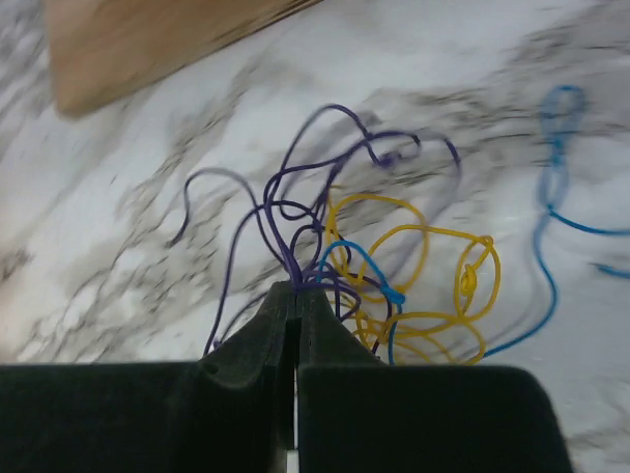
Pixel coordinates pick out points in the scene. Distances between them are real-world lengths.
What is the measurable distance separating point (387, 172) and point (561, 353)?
10.8 cm

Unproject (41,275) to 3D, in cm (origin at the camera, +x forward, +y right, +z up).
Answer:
(26.3, -17.8, -2.5)

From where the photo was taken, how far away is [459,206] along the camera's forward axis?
0.605 feet

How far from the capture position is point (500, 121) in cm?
18.3

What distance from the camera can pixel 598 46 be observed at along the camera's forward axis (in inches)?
6.86

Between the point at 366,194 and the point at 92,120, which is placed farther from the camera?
the point at 92,120

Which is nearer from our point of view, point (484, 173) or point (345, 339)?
point (345, 339)

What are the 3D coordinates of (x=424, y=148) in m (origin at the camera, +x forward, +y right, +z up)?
(0.193, 0.052, 0.042)

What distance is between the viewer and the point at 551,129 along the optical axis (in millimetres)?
176

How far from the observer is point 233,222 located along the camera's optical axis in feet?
0.726

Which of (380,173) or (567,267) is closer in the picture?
(567,267)

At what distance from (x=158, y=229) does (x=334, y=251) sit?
0.355 feet

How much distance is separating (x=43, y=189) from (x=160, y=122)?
0.101 m

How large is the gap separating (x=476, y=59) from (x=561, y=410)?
0.517 ft

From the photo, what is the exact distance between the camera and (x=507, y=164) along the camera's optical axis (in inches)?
7.09

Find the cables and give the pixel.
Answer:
[398, 248]

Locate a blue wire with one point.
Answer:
[539,239]

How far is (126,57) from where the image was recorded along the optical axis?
9.80 inches

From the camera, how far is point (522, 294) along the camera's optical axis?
17.1 centimetres
